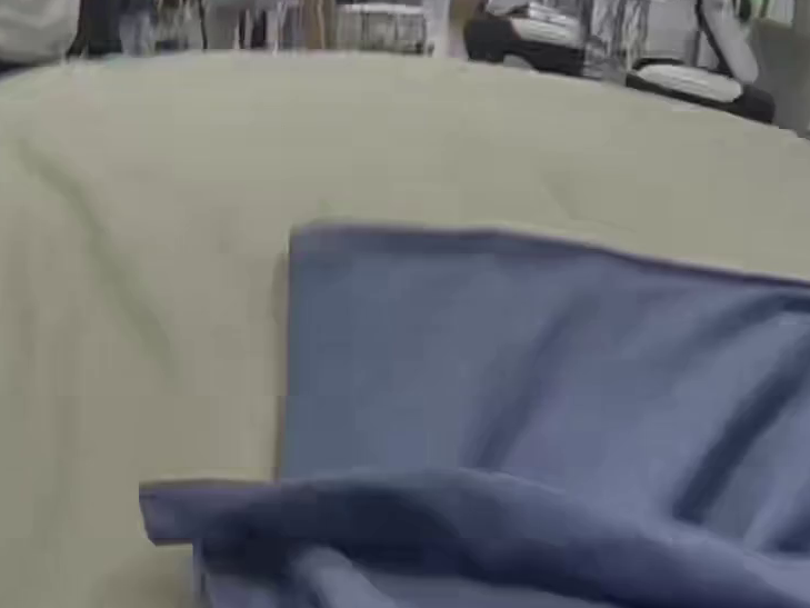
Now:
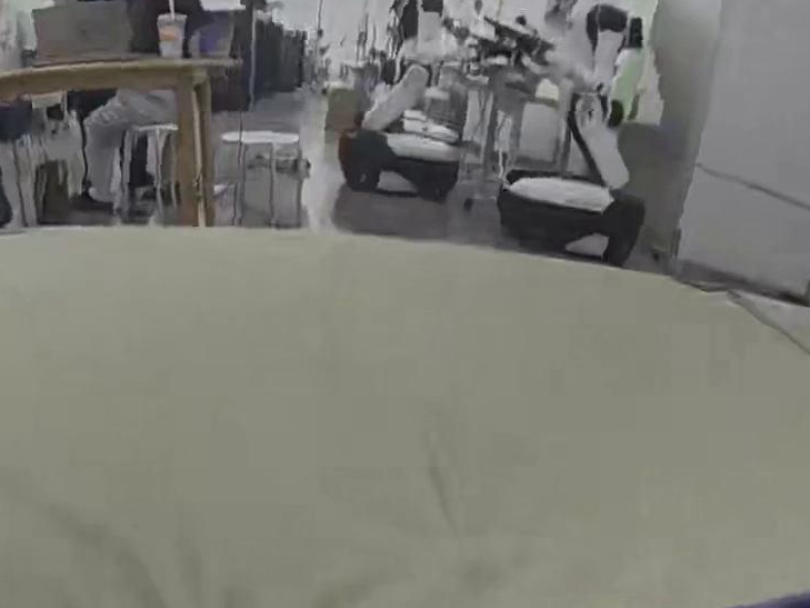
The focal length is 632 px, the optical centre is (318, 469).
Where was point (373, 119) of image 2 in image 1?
[497, 4]
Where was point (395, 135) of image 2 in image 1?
[519, 19]
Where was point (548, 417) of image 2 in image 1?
[671, 184]
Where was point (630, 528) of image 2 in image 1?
[754, 261]
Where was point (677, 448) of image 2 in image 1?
[798, 228]
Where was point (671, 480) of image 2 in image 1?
[793, 244]
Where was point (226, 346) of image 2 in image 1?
[357, 114]
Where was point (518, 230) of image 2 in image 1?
hidden
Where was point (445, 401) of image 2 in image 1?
[570, 159]
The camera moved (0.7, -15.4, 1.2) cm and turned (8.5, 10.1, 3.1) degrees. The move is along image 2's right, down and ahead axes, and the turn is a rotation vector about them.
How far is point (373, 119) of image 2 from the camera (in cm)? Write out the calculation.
Match in image 1: (497, 4)
Lens distortion: too large to triangulate
Depth by eye ≈ 333.0 cm
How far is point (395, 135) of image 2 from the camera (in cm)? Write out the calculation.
Match in image 1: (519, 19)
Lens distortion: too large to triangulate
Depth by eye ≈ 330.9 cm
